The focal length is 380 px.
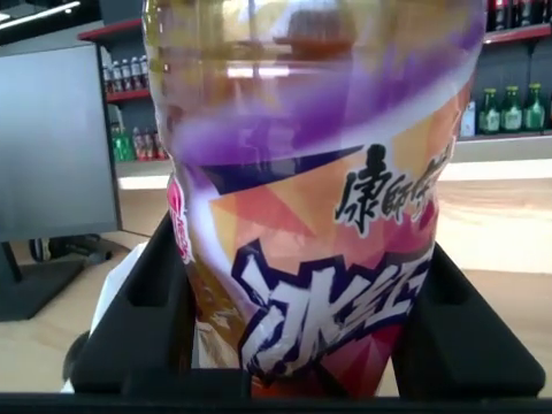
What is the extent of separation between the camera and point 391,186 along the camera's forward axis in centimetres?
6.6

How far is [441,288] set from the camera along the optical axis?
0.289ft

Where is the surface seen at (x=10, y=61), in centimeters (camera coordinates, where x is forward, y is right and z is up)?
(53.7, -39.4, 21.6)

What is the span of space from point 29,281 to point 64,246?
0.390ft

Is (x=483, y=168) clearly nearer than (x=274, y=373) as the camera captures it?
No

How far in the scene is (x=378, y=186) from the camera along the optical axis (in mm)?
65

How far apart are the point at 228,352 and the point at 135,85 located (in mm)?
2286

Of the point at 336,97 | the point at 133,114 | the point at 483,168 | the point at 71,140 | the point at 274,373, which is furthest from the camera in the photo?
the point at 133,114

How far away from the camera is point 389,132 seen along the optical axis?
6.2cm

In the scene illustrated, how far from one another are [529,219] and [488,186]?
0.214 ft

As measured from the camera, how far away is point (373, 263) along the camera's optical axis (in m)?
0.071

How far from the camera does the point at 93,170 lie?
569 mm

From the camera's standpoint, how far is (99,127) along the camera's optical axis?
1.847 ft

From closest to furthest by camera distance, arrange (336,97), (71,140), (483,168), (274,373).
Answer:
(336,97), (274,373), (483,168), (71,140)

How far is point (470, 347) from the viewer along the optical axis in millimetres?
71

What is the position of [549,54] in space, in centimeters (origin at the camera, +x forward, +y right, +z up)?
(178.4, 124.9, 69.9)

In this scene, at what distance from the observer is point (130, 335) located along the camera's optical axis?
0.070 metres

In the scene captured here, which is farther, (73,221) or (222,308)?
(73,221)

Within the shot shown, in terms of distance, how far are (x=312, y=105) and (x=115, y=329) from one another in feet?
0.180

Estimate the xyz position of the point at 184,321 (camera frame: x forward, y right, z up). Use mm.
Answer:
(83, -20, -25)

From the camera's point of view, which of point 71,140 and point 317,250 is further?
point 71,140

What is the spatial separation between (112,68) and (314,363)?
8.077ft

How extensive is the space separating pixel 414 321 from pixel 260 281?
0.114ft
